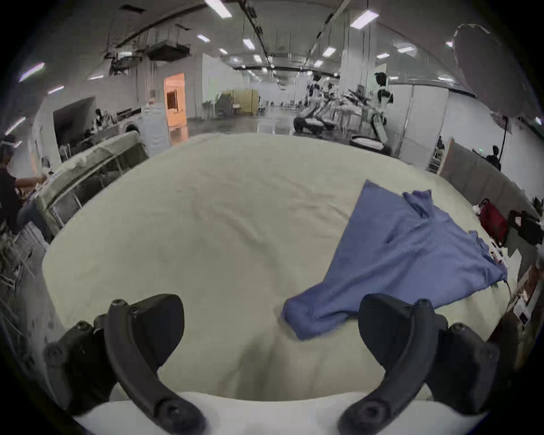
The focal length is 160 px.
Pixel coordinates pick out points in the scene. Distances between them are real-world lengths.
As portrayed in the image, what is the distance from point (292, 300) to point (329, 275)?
64mm

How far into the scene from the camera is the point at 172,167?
1.593 ft

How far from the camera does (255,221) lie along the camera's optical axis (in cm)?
28.6

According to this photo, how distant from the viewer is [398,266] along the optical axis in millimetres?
205

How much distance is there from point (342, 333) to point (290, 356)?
6.4cm

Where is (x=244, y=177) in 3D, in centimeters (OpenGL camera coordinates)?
(-7.5, 10.8, -42.1)

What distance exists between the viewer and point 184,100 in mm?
4843

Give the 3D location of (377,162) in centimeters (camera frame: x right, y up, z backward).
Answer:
(54.6, 29.1, -69.2)

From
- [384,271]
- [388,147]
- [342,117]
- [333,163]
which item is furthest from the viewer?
[342,117]

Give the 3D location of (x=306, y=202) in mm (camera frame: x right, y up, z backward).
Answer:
(73, 35, -342)

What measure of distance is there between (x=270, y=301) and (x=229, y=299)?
4.9 cm

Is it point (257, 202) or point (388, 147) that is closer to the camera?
point (257, 202)

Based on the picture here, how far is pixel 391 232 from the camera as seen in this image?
26.8 cm

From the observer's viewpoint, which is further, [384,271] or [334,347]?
[384,271]

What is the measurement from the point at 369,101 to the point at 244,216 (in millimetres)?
2538

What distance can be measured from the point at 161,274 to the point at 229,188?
0.247 meters

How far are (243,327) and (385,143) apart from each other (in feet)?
9.788

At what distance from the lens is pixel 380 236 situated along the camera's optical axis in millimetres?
261

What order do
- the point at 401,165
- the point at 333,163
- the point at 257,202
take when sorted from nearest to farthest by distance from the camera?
the point at 257,202 → the point at 333,163 → the point at 401,165

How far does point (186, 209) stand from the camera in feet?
0.994

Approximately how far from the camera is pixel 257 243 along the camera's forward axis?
0.246 metres

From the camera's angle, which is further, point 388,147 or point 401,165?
point 388,147

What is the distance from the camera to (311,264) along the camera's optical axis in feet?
0.720
